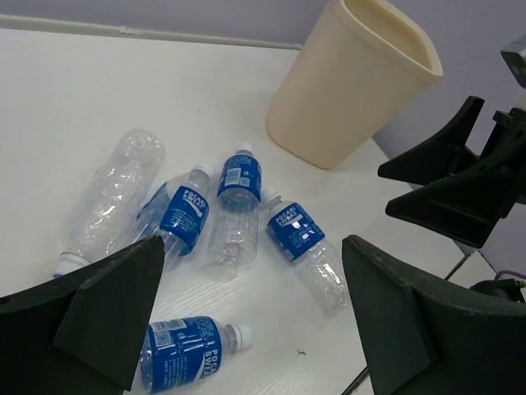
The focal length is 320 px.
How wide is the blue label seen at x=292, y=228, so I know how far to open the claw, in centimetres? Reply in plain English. Width-wise, the blue label seen at x=292, y=228 comes in at 6.1 cm.
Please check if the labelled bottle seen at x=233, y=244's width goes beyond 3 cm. yes
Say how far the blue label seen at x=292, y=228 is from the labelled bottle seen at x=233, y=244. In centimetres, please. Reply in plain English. From the blue label seen at x=292, y=228 to the labelled bottle seen at x=233, y=244 it is 10.1 cm.
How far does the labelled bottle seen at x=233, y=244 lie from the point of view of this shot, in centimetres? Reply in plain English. Measured from the camera, the labelled bottle seen at x=233, y=244 is 40.9 cm away.
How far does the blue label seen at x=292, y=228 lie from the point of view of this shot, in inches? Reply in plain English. Seen from the camera, the blue label seen at x=292, y=228 lies at a depth of 18.4 in.
